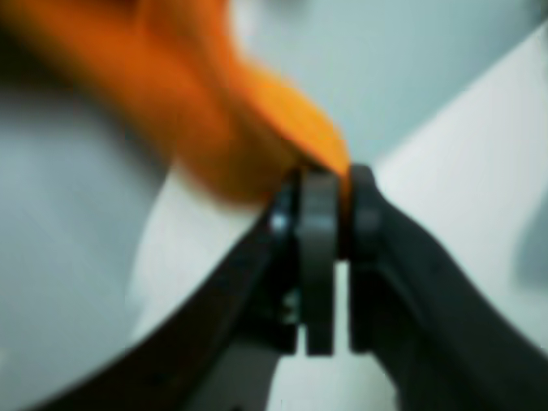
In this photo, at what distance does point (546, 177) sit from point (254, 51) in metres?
0.223

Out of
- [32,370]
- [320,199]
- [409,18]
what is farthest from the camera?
[409,18]

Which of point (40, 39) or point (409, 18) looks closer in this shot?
point (40, 39)

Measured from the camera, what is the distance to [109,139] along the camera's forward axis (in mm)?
188

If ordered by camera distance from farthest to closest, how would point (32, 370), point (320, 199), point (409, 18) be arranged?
1. point (409, 18)
2. point (32, 370)
3. point (320, 199)

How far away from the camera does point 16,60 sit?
180 millimetres

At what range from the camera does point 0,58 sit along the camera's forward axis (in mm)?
178

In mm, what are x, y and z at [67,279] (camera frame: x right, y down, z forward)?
(-76, 28, 176)

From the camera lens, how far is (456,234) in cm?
25.4

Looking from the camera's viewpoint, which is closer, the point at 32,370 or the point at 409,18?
the point at 32,370

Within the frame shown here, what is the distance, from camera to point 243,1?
218 millimetres

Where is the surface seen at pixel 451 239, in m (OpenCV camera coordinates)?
(0.105, 0.020, 0.252)

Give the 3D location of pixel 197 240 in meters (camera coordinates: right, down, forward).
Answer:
(-0.032, 0.015, 0.196)

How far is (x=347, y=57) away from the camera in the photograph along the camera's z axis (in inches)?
9.40

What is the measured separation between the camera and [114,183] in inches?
7.35

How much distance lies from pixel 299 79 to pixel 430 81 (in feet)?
0.293

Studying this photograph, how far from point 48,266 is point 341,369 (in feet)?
0.442

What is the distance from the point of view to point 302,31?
229mm

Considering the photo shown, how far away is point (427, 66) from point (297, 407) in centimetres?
20.4

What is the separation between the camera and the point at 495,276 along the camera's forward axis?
263 millimetres

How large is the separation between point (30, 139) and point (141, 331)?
8.3cm

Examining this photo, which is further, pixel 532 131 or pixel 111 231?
pixel 532 131

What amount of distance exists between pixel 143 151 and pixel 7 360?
0.090 meters
